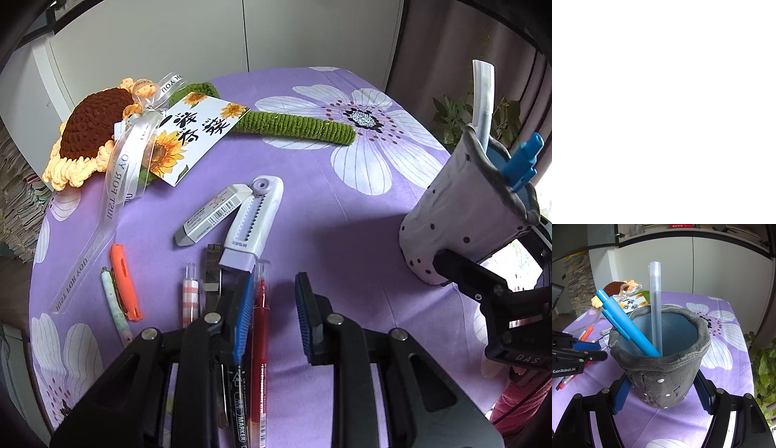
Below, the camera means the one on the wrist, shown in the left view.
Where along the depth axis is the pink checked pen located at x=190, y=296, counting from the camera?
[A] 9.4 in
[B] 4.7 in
B

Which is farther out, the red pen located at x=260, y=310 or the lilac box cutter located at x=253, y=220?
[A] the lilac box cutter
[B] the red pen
A

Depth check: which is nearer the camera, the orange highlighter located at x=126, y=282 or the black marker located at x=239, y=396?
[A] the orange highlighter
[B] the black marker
B

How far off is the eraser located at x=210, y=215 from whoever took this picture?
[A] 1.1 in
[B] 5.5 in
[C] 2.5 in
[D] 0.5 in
B

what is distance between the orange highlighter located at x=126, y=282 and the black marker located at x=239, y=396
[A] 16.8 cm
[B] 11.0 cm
B

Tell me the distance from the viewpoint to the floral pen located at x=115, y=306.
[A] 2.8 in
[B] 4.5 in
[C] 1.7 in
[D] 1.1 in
B

